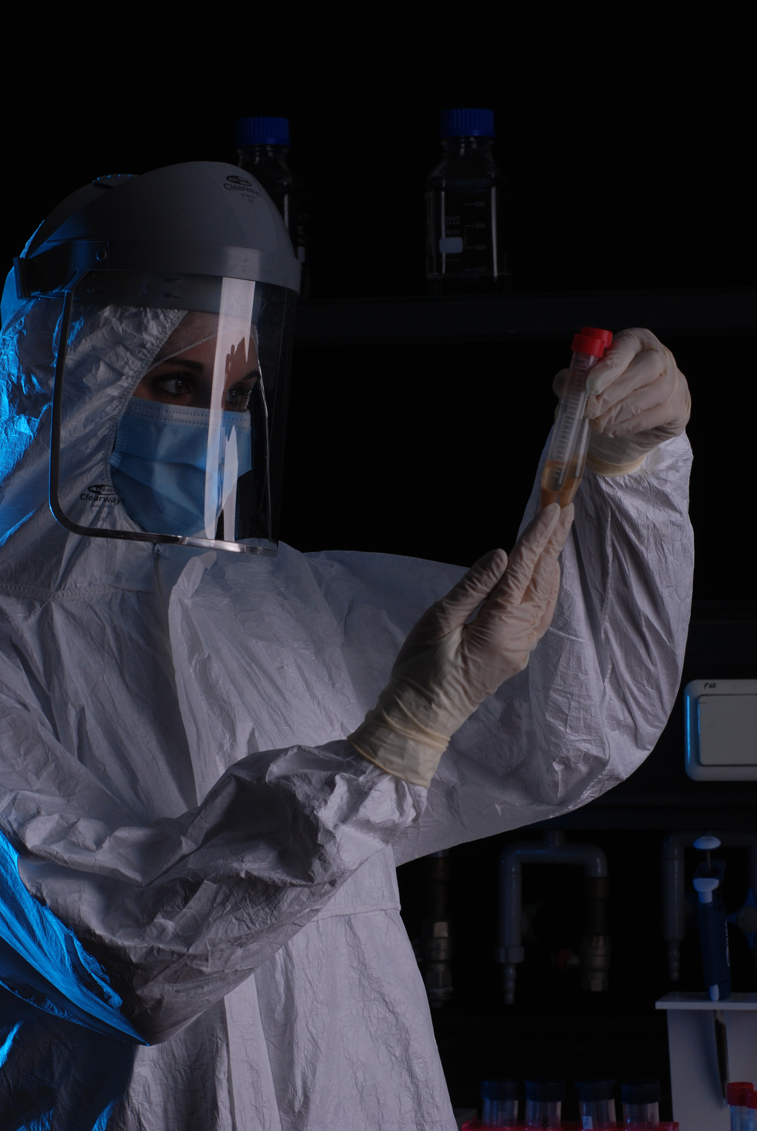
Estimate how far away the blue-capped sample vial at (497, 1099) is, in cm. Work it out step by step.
Opposite edges: (498, 1078), (498, 1126)
Actual size ≈ 4.6 cm
Size in the image = 1126 - 1078 = 48 px
Focal length ≈ 2670 px
Depth = focal length * actual size / size in the image = 2670 * 4.6 / 48 = 255.9 cm
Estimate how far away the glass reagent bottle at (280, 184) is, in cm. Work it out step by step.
Opposite edges: (264, 116), (303, 297)
Actual size ≈ 18.6 cm
Size in the image = sqrt((303 - 264)^2 + (297 - 116)^2) = 185 px
Depth = focal length * actual size / size in the image = 2670 * 18.6 / 185 = 268.4 cm
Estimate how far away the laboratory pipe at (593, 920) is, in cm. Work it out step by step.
Opposite edges: (509, 844), (513, 1002)
Actual size ≈ 15.8 cm
Size in the image = sqrt((513 - 509)^2 + (1002 - 844)^2) = 158 px
Depth = focal length * actual size / size in the image = 2670 * 15.8 / 158 = 267.0 cm
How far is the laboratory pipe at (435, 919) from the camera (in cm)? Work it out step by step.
Opposite edges: (434, 853), (437, 1007)
Actual size ≈ 15.6 cm
Size in the image = sqrt((437 - 434)^2 + (1007 - 853)^2) = 154 px
Depth = focal length * actual size / size in the image = 2670 * 15.6 / 154 = 270.5 cm
